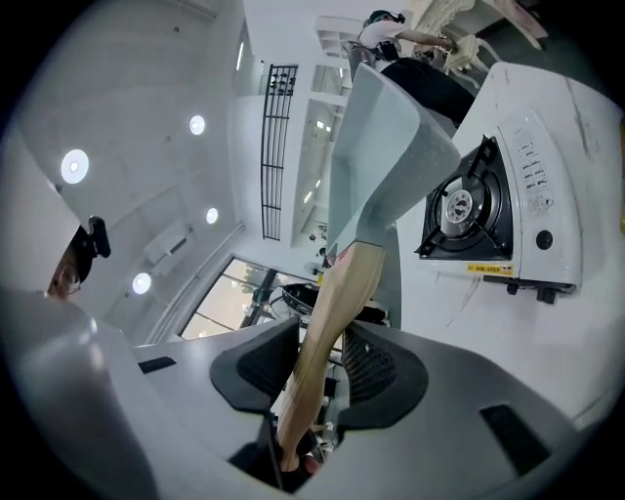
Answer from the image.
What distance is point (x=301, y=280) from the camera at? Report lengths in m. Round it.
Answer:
5.3 m
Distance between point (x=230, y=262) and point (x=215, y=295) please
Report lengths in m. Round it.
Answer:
1.4 m
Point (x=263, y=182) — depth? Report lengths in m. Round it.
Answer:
4.5 m
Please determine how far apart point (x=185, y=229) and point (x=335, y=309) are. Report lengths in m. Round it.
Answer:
5.5 m
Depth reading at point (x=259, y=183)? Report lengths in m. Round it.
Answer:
4.5 m
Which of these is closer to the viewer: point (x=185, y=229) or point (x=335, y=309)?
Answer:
Point (x=335, y=309)
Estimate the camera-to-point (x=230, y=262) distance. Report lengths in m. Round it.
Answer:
5.2 m
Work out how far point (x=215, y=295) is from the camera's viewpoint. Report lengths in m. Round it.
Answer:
4.2 m
